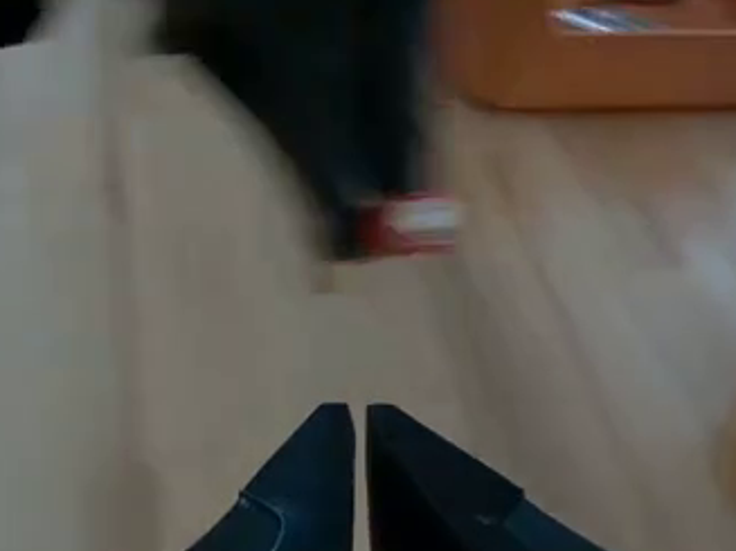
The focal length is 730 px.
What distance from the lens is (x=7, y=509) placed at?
213 millimetres

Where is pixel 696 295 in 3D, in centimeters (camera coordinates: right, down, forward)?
(13.3, 0.9, 31.5)

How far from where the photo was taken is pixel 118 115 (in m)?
0.342

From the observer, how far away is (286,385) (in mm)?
258

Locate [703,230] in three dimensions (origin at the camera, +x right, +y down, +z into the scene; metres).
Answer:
(0.146, -0.019, 0.342)

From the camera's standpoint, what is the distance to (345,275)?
0.970 feet

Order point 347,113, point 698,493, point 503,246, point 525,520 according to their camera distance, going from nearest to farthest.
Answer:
point 525,520, point 347,113, point 698,493, point 503,246

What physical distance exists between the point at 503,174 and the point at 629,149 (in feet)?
0.228

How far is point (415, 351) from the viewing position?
27.6cm

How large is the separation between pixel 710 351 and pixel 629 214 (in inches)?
2.93

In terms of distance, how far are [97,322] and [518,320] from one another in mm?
162

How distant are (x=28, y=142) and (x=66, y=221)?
0.057 meters

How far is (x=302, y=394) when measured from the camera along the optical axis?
0.843 ft

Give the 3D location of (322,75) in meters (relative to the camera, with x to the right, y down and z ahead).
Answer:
(-0.010, -0.044, 0.162)

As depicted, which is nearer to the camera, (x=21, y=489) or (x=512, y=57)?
(x=21, y=489)

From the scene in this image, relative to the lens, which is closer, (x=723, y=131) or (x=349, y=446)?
(x=349, y=446)

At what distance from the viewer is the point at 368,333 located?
278mm

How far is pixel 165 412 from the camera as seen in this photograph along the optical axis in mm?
244

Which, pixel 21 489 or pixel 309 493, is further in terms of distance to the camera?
pixel 21 489

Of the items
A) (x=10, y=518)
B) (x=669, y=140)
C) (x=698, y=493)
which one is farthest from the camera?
(x=669, y=140)

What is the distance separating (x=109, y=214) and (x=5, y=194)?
1.86 inches

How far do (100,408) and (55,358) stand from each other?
28 millimetres

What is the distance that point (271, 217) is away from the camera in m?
0.312
